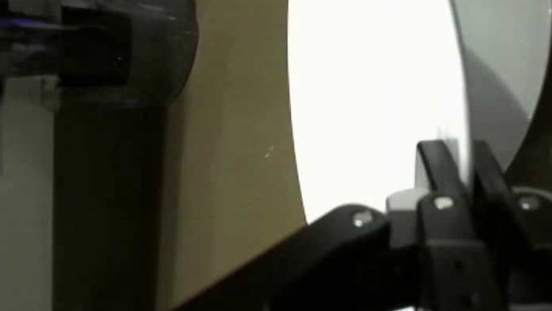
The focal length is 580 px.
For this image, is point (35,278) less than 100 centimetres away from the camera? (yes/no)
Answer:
Yes.
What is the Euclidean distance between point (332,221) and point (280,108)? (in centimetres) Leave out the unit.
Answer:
31.6
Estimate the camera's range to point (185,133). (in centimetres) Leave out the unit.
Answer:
63.9
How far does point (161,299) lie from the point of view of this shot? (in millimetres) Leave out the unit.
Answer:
747
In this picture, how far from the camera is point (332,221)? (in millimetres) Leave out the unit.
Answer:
120
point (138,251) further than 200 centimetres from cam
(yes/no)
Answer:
No.
